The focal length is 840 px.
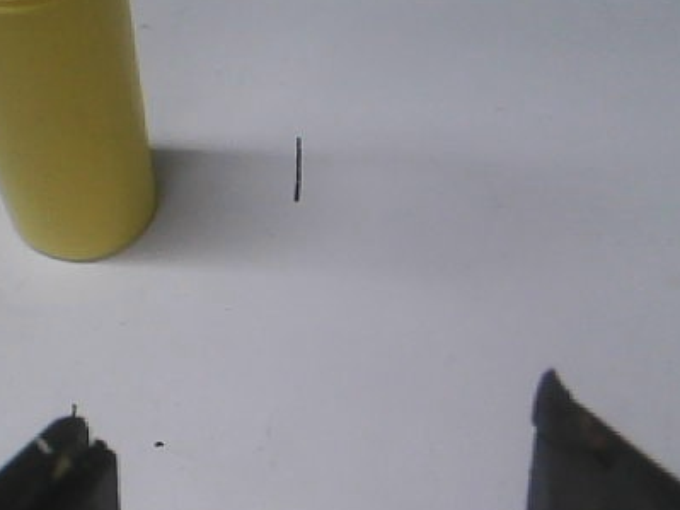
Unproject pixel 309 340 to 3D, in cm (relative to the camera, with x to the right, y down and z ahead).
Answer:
(-1.3, 3.5, 34.8)

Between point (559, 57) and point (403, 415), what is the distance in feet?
0.745

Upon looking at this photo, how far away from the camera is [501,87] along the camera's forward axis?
1.439ft

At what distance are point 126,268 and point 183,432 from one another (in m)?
0.078

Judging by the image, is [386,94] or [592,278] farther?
[386,94]

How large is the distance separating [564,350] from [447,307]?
5.1 cm

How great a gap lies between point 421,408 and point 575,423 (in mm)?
237

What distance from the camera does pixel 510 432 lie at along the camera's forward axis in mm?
336

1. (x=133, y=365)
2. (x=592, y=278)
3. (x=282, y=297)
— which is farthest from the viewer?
(x=592, y=278)

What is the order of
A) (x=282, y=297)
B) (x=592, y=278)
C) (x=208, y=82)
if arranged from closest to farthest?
(x=282, y=297)
(x=592, y=278)
(x=208, y=82)

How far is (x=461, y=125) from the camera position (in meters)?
0.422

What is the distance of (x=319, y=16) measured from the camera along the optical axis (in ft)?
1.485

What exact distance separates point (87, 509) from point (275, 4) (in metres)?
0.390

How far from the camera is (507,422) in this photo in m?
0.338

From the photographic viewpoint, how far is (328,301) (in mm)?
359

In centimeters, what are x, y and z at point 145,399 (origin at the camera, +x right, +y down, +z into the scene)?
(-7.6, 5.7, 32.6)

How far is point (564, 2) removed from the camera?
0.479 m

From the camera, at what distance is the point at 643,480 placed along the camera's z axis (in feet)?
0.296

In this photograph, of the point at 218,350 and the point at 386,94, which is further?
the point at 386,94

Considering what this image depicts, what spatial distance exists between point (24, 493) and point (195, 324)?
0.259 meters

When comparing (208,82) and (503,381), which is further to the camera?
(208,82)

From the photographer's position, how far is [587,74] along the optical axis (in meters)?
0.451

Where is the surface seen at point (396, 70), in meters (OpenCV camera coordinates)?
(0.029, -0.096, 0.437)
